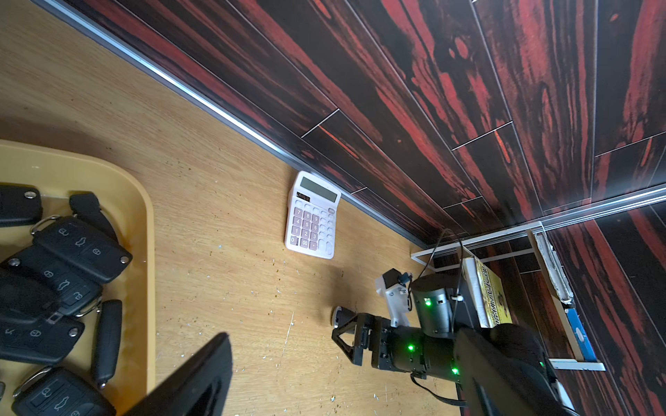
[request] To push the black car key at pixel 70,239 toward the gripper, which side of it should your hand go on, right or left, as seen from the camera?
[reply] left
[request] If a function returns true when its first argument is nearer the camera, does `check(the black car key at pixel 70,239, the white calculator)` return true?
[reply] yes
[request] If the white calculator is pushed straight away from the black car key at pixel 70,239, which way does the white calculator slide in the image, left or right?
[reply] right
[request] If horizontal pixel positions are counted from the image's left edge, is the white calculator's value larger or smaller than the gripper's?
[reply] smaller
[request] To make 'the white calculator is ___ the camera than the black car key at pixel 70,239' true, which would you put in the blank, closer to or farther from?
[reply] farther from
